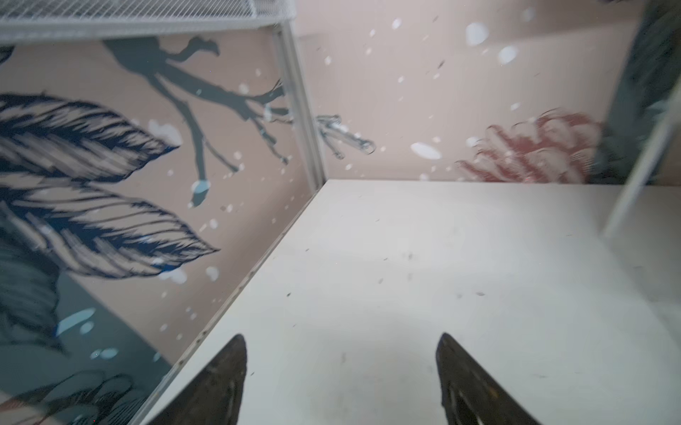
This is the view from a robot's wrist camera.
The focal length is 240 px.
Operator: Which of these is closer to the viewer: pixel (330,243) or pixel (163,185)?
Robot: pixel (163,185)
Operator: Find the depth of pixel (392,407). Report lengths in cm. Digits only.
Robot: 22.1
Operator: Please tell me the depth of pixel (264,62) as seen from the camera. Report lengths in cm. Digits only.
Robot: 47.1
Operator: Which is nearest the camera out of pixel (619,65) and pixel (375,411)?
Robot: pixel (375,411)
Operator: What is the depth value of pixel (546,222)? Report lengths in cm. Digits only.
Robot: 36.2
